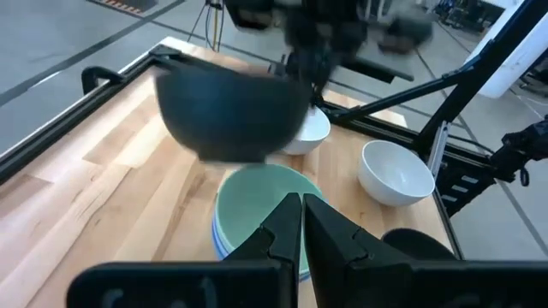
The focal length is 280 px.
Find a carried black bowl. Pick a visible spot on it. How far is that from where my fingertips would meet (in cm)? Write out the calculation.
Where the fingertips would meet: pixel (302, 205), depth: about 11.0 cm
Carried black bowl: pixel (231, 108), depth: about 21.1 cm
Ahead = object depth - fingertip depth = 21.1 - 11.0 = 10.1 cm
Right of the fingertips: about -4.4 cm
Down from the fingertips: about -5.6 cm
Total distance = sqrt(ahead^2 + right^2 + down^2) = sqrt(10.1^2 + (-4.4)^2 + (-5.6)^2) = 12.4 cm
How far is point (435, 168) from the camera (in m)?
0.653
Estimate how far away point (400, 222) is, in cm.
53.4
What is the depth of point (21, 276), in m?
0.309
